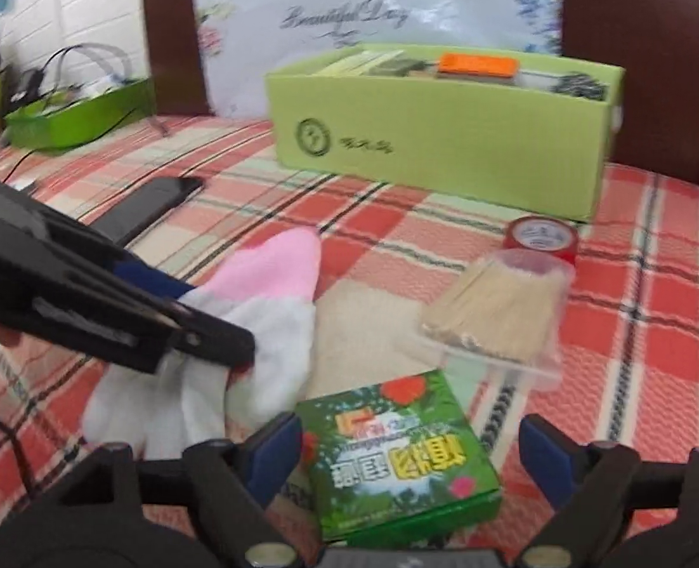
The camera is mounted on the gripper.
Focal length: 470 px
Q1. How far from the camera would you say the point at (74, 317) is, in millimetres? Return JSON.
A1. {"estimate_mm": 126}

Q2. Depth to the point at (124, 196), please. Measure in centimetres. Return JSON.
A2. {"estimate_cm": 42.8}

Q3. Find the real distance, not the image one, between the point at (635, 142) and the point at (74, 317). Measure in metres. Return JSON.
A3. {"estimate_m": 0.459}

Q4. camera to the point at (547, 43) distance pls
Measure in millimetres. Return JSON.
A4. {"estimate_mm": 379}

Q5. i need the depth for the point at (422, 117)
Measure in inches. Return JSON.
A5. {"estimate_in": 12.7}

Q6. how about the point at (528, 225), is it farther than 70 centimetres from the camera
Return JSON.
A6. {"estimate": false}

